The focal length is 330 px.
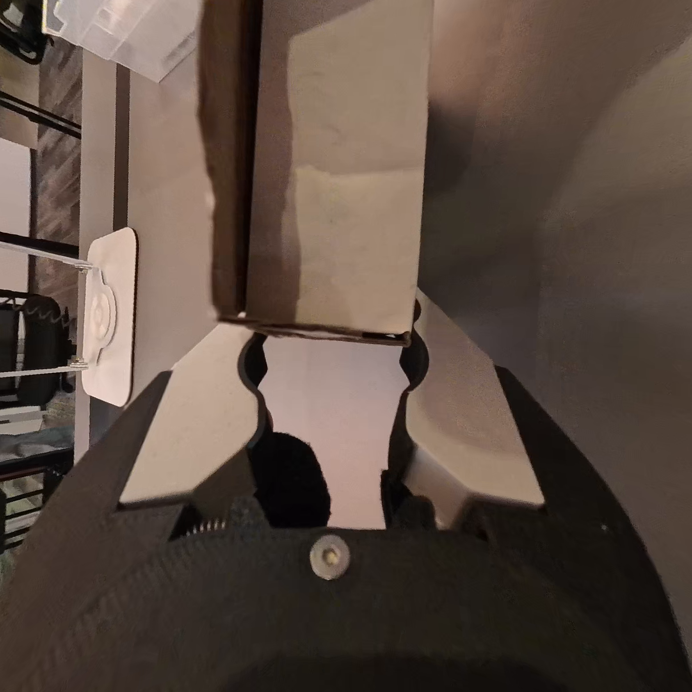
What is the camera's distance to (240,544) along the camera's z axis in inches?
2.03

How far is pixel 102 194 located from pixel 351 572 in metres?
0.603

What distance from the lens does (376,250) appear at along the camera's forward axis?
93mm

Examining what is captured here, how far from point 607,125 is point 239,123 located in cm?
15.4

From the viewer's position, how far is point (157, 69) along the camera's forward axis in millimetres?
339

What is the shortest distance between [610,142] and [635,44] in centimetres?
3.9

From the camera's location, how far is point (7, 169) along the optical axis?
128.33 inches

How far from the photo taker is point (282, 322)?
0.096 meters

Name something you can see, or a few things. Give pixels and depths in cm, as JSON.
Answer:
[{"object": "white mailer box", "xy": [344, 146], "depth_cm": 9.2}]

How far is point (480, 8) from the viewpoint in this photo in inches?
6.49

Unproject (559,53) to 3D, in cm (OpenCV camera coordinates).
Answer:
(9.7, -13.4, 14.7)

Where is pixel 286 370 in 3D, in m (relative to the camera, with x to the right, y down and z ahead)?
(-0.046, 0.017, 0.248)

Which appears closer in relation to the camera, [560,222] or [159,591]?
[159,591]

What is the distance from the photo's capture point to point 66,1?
0.254m

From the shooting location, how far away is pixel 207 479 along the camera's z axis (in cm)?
6.4

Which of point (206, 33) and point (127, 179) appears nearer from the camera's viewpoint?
point (206, 33)

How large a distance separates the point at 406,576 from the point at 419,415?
34mm

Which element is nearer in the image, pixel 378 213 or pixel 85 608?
pixel 85 608
